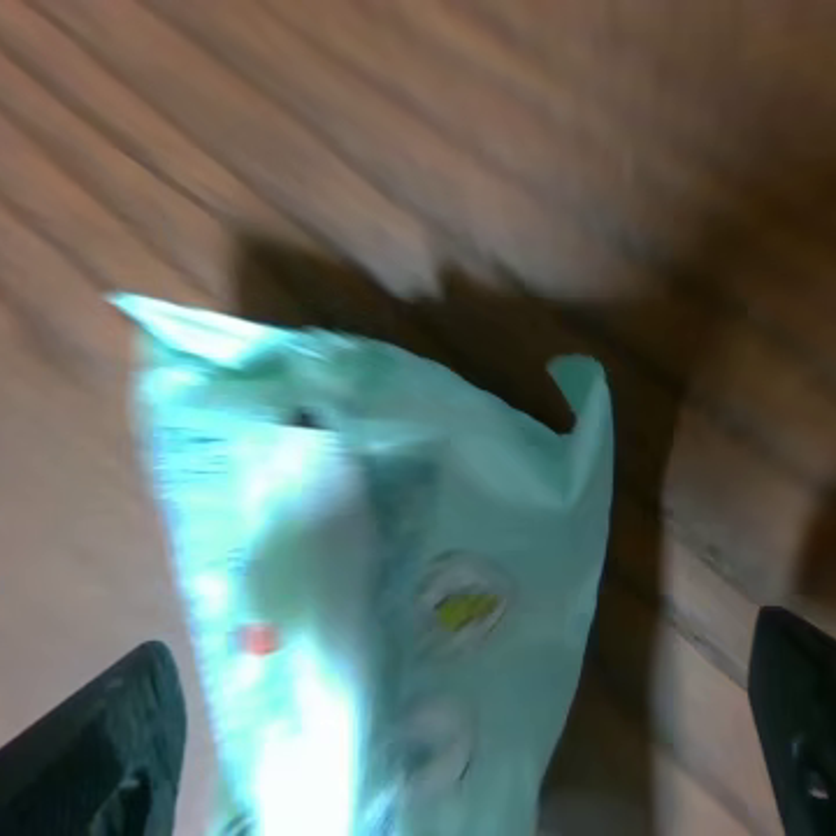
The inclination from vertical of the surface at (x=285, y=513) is 76 deg.
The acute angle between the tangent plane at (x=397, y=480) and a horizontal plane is 56 deg.
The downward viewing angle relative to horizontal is 61 deg.
